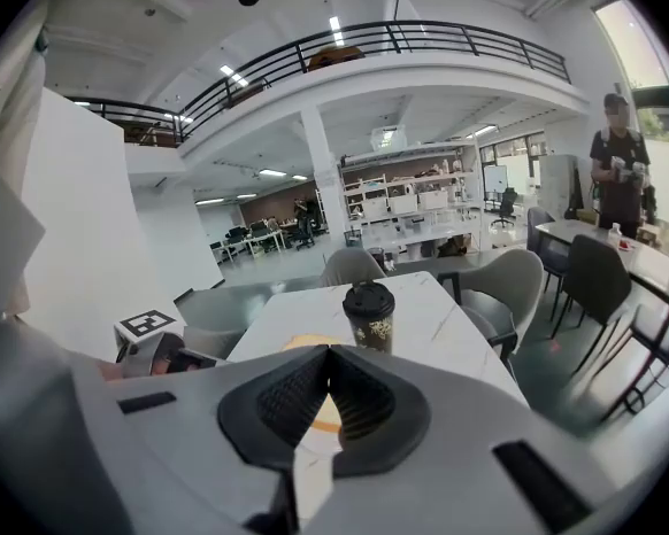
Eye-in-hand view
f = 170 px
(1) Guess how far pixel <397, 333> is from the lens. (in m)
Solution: It's about 0.419 meters away.
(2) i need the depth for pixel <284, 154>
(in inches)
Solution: 126.4 inches from the camera.
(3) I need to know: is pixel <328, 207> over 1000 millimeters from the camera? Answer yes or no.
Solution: yes
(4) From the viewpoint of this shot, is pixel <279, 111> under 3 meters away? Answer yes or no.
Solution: yes
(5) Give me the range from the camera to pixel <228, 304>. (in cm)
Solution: The depth is 248.9 centimeters.
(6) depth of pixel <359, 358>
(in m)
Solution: It's roughly 0.085 meters from the lens.
